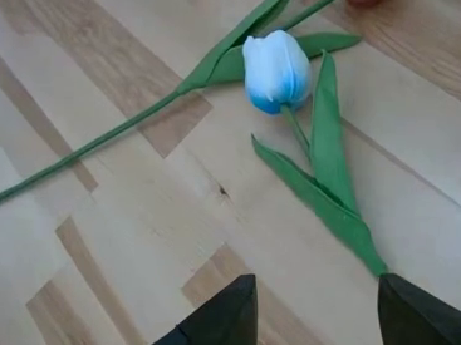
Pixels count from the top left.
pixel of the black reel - Not in frame
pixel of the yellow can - No yellow can in view
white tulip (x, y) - column 275, row 69
